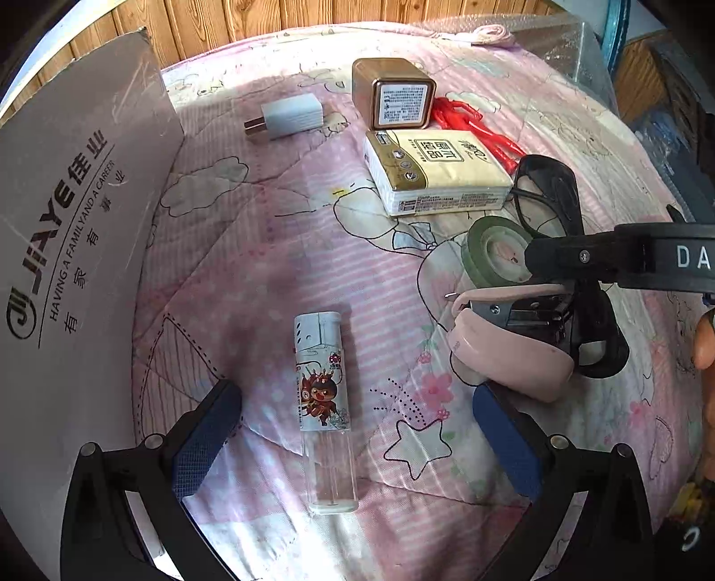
farther one between the point at <512, 112> and the point at <364, 279>: the point at <512, 112>
the point at <247, 183> depth (from camera): 14.7 centimeters
measured distance the point at <512, 112> to the point at <431, 340>: 27.3 centimeters
estimated depth of the point at <393, 317>: 11.8 centimeters
Distance (the point at <393, 317>, the point at <364, 279>): 2.2 centimeters
the point at <247, 183>–the point at <228, 169> distance: 2.5 centimeters
the point at <228, 169> z distance from camera: 15.3 centimeters
range to the point at <316, 229>: 13.4 centimeters
